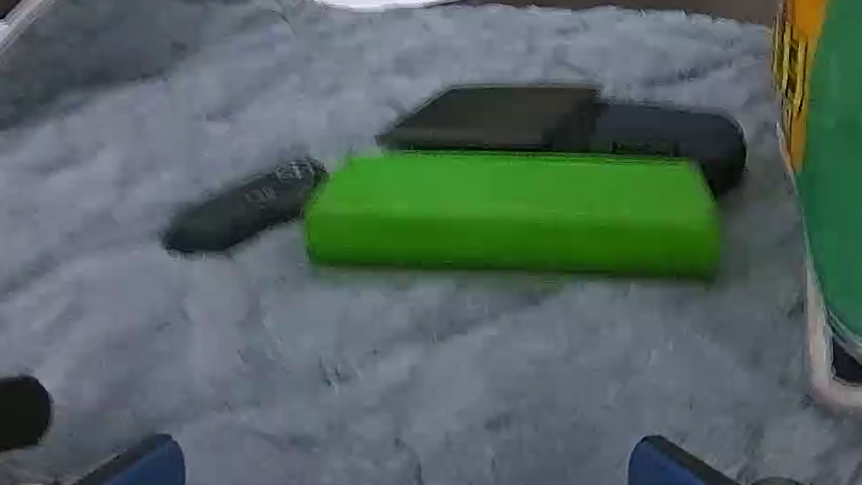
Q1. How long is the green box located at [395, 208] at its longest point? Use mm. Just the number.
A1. 150

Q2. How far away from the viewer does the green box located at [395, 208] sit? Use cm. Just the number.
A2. 25

